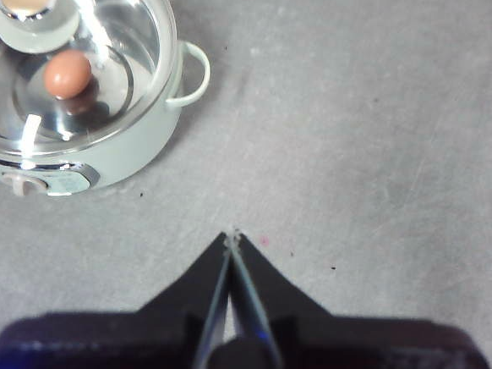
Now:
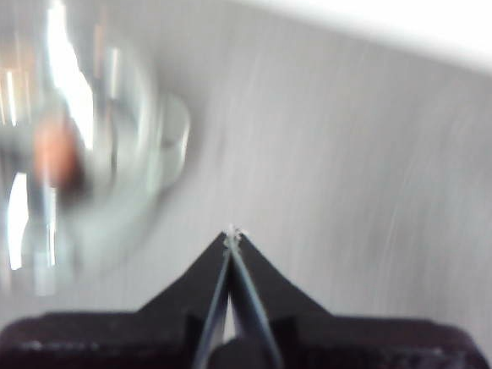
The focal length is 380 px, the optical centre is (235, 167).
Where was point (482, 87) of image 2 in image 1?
out of view
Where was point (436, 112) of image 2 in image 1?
[479, 56]
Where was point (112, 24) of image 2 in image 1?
out of view
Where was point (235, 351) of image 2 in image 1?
on the gripper
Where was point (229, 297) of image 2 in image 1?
on the gripper
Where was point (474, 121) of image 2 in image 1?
out of view
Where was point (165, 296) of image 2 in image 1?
on the gripper
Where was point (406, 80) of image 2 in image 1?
[450, 18]
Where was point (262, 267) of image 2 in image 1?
on the gripper
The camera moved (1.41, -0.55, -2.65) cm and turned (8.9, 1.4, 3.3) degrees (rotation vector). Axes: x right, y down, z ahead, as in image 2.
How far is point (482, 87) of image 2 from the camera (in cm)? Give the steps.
In image 1: out of view, so can't triangulate
Depth by eye ≈ 66.6 cm
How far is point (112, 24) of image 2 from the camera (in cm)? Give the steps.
In image 1: out of view, so can't triangulate
Depth by eye ≈ 62.4 cm
